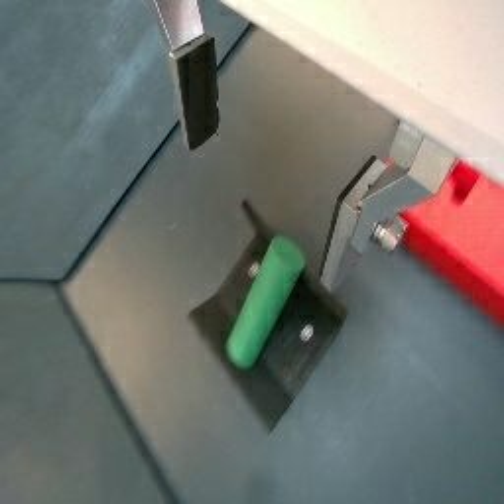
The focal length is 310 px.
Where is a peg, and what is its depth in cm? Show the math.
Location: (262, 304)
Edges: (248, 294), (279, 310)
Apparent size = sqrt((279 - 248)^2 + (310 - 294)^2) = 35 px
Actual size: about 3.0 cm
Depth = focal length * actual size / apparent size = 310 * 3.0 / 35 = 26.6 cm
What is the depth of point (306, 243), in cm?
34.2
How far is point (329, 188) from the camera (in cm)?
34.7
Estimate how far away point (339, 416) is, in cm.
29.9
